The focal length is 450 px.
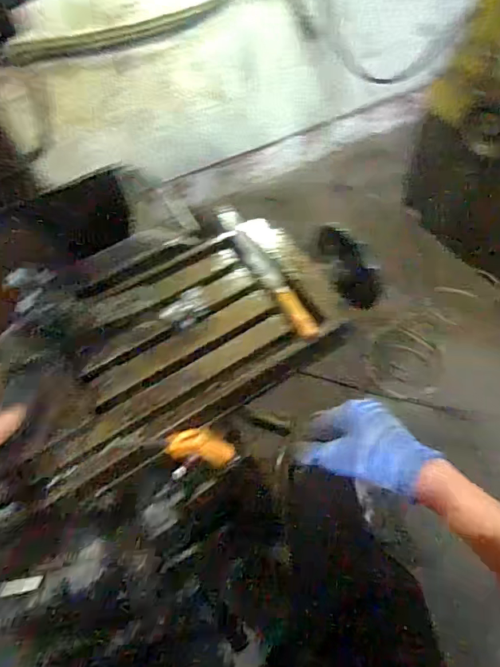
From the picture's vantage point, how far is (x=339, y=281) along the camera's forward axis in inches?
25.75

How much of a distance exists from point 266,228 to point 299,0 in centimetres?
134.2

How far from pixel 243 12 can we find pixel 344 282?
1.408m

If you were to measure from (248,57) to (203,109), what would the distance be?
10.46 inches

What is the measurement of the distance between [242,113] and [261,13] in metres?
0.360

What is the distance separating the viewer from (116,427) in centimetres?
55.5

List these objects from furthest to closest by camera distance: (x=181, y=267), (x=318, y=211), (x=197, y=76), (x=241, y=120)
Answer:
(x=318, y=211)
(x=241, y=120)
(x=197, y=76)
(x=181, y=267)

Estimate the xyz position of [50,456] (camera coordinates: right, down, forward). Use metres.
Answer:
(-0.221, 0.134, 0.546)

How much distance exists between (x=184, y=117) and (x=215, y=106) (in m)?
0.143

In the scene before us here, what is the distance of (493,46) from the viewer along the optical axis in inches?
48.82

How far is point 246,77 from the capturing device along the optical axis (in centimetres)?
168.9

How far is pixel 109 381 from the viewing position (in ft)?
1.939

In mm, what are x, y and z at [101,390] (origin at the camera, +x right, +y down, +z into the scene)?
(-181, 66, 587)

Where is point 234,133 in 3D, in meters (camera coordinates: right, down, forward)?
(-0.057, -0.848, 1.804)

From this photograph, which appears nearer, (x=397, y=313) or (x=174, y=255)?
(x=174, y=255)

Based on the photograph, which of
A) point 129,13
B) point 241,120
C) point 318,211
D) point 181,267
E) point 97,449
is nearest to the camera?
point 97,449

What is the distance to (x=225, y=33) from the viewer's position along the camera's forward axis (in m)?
1.554

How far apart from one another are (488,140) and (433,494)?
976 mm

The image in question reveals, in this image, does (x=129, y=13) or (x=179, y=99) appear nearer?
(x=129, y=13)

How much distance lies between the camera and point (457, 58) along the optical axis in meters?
1.320

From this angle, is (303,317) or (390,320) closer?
(303,317)

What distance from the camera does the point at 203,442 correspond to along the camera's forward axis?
1.848ft

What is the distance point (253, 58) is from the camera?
65.08 inches
